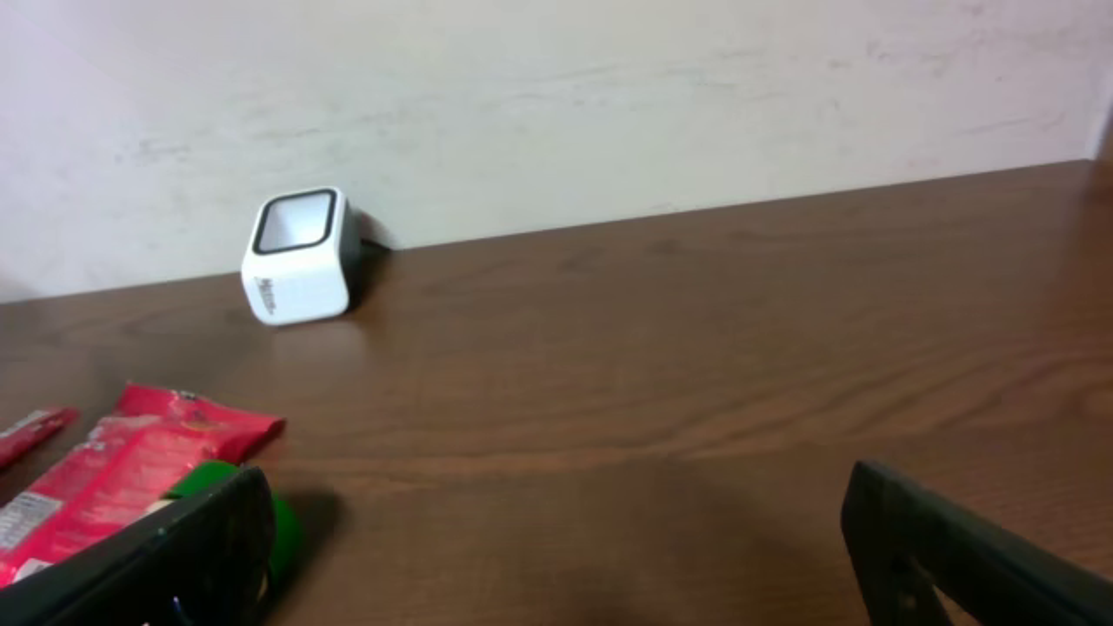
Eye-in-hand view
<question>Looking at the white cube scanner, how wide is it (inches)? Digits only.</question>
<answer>4.0</answer>
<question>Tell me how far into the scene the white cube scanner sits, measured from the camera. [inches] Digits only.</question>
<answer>19.0</answer>
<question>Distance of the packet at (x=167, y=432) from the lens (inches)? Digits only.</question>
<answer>13.4</answer>
